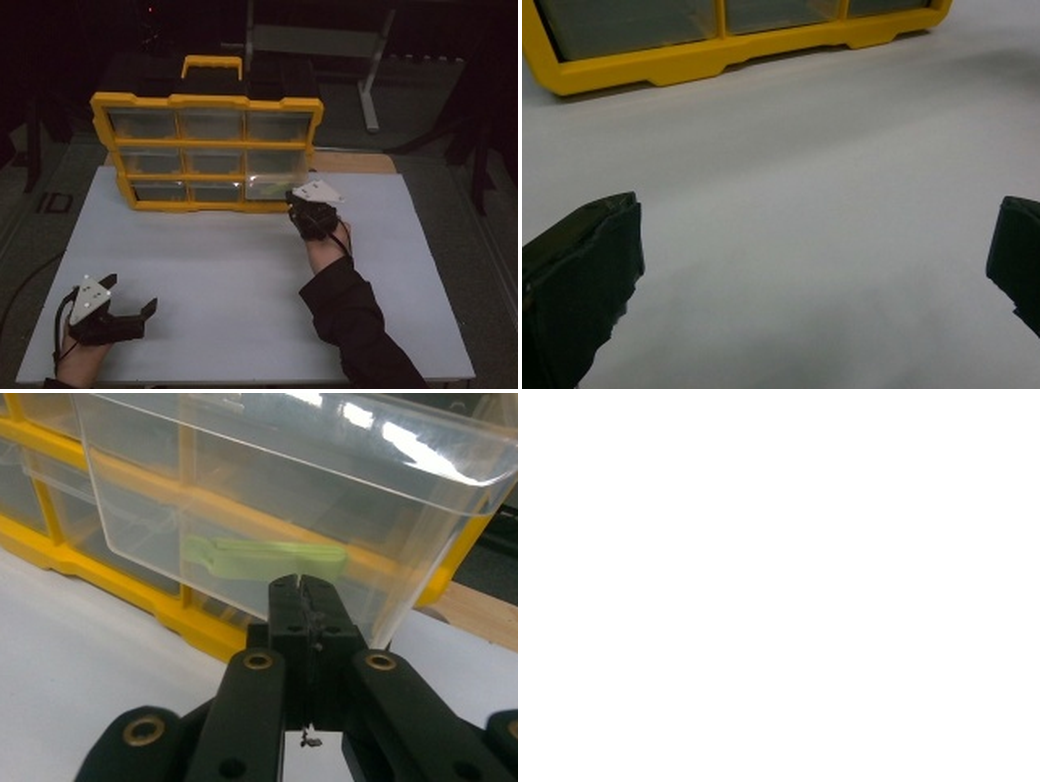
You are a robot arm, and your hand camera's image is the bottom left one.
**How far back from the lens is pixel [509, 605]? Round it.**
Estimated at 37 cm.

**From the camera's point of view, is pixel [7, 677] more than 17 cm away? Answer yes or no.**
Yes.

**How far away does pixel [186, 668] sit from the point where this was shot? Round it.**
Around 24 cm.

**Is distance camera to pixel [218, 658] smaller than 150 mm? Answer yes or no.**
No.

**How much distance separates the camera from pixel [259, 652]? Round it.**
Looks like 8 cm.

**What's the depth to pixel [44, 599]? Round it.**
Estimated at 27 cm.

